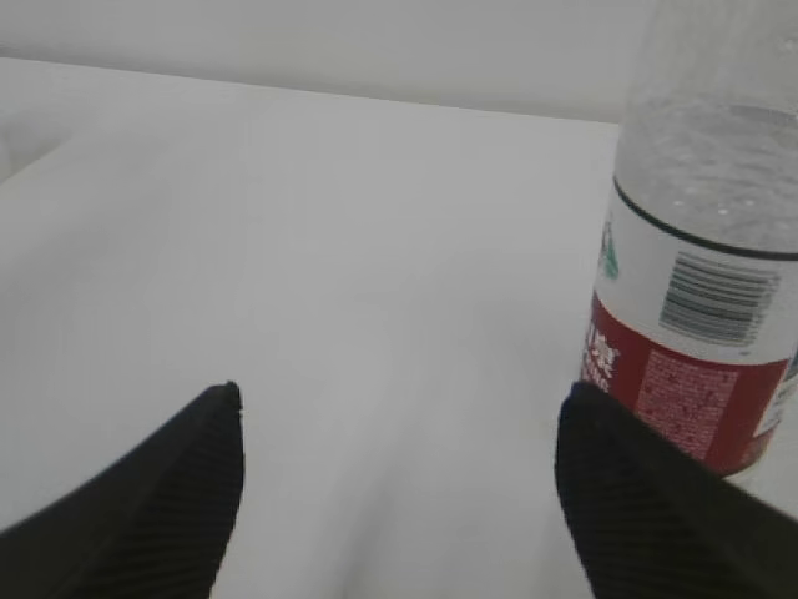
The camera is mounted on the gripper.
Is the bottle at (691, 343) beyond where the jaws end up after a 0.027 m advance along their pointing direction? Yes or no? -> Yes.
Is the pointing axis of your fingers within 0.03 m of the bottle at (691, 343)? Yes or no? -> No.
